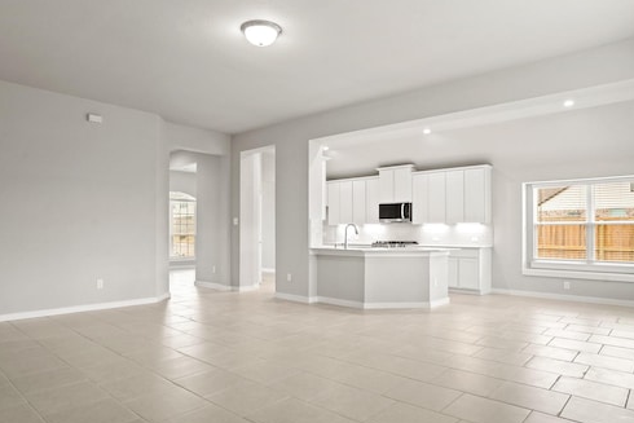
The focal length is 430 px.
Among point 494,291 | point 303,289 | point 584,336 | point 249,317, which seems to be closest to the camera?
point 584,336

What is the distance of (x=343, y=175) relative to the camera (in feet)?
34.6

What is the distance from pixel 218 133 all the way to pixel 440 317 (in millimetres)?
5249

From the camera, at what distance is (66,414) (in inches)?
102

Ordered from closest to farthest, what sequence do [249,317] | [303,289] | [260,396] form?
[260,396], [249,317], [303,289]

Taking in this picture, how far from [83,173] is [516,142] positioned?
6904mm

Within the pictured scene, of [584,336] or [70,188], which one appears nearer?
[584,336]

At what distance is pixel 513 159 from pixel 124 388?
7.33 meters

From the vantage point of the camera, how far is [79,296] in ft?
19.6

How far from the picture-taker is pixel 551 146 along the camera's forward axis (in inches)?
285

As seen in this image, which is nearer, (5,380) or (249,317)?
(5,380)

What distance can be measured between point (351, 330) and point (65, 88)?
4.85 meters

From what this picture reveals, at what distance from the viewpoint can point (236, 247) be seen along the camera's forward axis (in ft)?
27.1

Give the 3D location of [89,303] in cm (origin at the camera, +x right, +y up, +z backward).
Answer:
(-327, -133, -605)

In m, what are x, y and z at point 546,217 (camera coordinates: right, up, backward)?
(4.27, -0.13, -8.09)

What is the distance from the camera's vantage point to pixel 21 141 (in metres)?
5.54

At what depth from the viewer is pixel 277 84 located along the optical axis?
5.56m

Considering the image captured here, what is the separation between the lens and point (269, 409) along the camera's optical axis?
268 cm

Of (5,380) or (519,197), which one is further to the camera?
(519,197)

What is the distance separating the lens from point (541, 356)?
12.9ft

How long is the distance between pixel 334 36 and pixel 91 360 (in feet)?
12.2

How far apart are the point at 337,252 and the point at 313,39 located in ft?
11.1

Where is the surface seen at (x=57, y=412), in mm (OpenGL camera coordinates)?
(-1634, -1263, -2612)
